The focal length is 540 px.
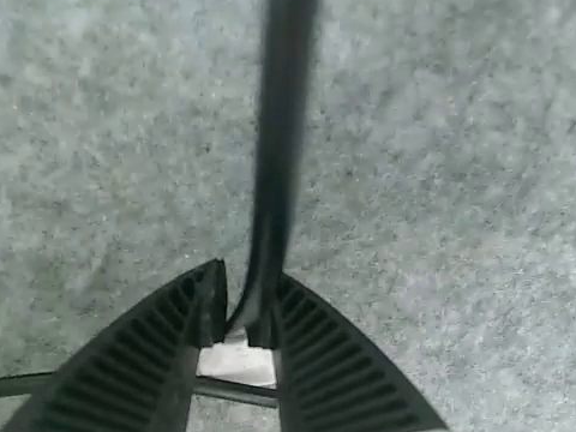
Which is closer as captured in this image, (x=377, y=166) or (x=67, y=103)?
(x=67, y=103)

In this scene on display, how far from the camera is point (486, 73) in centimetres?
16.5

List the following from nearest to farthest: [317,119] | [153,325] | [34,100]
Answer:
[153,325]
[34,100]
[317,119]

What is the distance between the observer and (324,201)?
0.165 metres

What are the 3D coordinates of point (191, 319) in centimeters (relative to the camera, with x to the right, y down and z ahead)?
(-2.0, 2.1, 11.1)

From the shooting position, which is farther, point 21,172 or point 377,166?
point 377,166

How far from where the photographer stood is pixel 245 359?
17.2 cm

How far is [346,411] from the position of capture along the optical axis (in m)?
0.090

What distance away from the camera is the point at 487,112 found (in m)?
0.170

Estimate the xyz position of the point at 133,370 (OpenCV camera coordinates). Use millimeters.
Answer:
(-27, 27, 96)

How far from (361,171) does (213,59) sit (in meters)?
0.056

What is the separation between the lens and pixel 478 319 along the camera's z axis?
0.638 feet

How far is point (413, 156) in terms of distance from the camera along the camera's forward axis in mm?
168

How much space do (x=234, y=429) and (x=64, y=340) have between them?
0.210 ft

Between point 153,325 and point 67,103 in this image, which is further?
point 67,103

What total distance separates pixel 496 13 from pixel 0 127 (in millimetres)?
143

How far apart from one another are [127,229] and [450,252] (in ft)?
0.343

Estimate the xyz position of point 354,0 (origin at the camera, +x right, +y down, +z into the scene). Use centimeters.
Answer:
(1.8, -6.0, 14.8)

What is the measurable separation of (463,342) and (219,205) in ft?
0.336

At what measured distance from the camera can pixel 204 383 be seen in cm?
17.2

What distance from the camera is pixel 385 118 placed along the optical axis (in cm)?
16.2

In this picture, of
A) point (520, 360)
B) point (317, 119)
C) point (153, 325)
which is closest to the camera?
point (153, 325)
